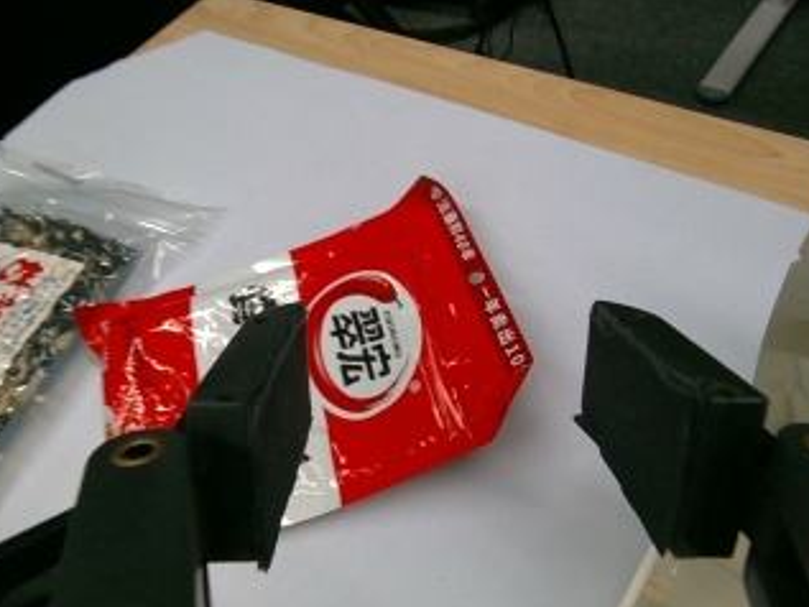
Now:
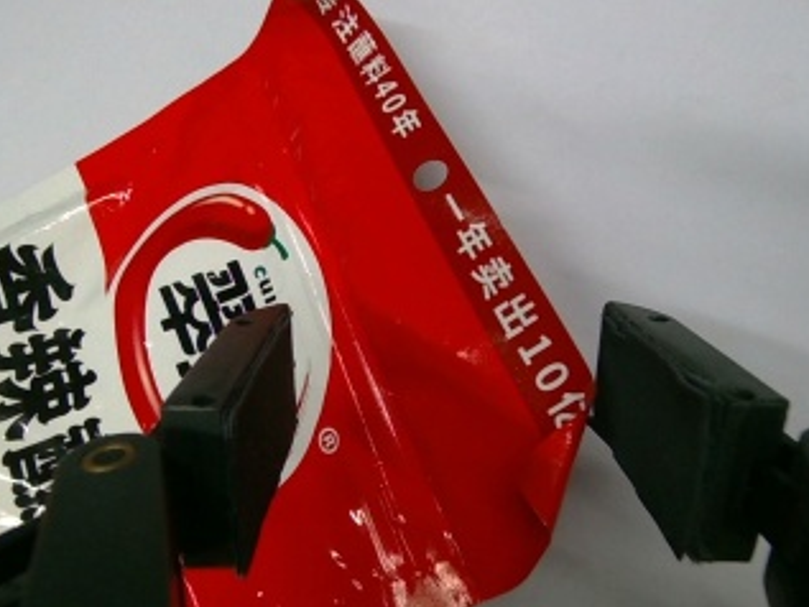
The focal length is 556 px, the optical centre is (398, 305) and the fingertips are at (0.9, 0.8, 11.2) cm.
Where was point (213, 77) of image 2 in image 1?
[368, 220]
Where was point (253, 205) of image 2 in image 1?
[387, 282]
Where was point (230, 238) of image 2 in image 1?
[372, 296]
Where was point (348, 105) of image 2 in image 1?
[440, 242]
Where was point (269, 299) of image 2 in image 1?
[390, 326]
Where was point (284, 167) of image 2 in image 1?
[404, 266]
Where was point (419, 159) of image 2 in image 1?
[472, 270]
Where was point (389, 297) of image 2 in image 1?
[451, 327]
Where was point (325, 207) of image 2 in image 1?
[423, 287]
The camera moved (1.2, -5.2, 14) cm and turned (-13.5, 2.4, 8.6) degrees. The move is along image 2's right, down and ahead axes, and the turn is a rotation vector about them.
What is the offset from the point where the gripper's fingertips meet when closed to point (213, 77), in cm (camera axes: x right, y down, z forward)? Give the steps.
In image 1: (368, 220)
Lens distortion: small
Without the rotation = (368, 220) rotated by (13.5, -2.4, -8.6) degrees = (318, 86)
Disparity in x = 318 - 213 = 105 px
Pixels from centre = 318 - 398 = -80 px
Depth = (focal length · move right - pixels from centre · move ahead) / disparity = (556 · 1.2 - (-80) · 14) / 105 = (667.2 - (-1120)) / 105 = 1787.2 / 105 = 17.0 cm
Right of the camera = (x - centre x) · depth / focal length = (213 - 398) · 17.0 / 556 = -5.7 cm
Down from the camera = (y - centre y) · depth / focal length = (77 - 305) · 17.0 / 556 = -7.0 cm
Offset = (right, down, depth) - fingertips = (-5.7, -7.0, 17.0) - (0.9, 0.8, 11.2) = (-6.6, -7.8, 5.8) cm
Between the fingers? no
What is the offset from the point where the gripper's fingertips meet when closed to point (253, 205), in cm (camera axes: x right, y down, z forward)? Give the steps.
In image 1: (387, 282)
Lens distortion: small
Without the rotation = (387, 282) rotated by (13.5, -2.4, -8.6) degrees = (349, 151)
Disparity in x = 349 - 253 = 96 px
Pixels from centre = 349 - 398 = -49 px
Depth = (focal length · move right - pixels from centre · move ahead) / disparity = (556 · 1.2 - (-49) · 14) / 96 = (667.2 - (-686)) / 96 = 1353.2 / 96 = 14.1 cm
Right of the camera = (x - centre x) · depth / focal length = (253 - 398) · 14.1 / 556 = -3.7 cm
Down from the camera = (y - centre y) · depth / focal length = (205 - 305) · 14.1 / 556 = -2.5 cm
Offset = (right, down, depth) - fingertips = (-3.7, -2.5, 14.1) - (0.9, 0.8, 11.2) = (-4.6, -3.3, 2.9) cm
Between the fingers? no
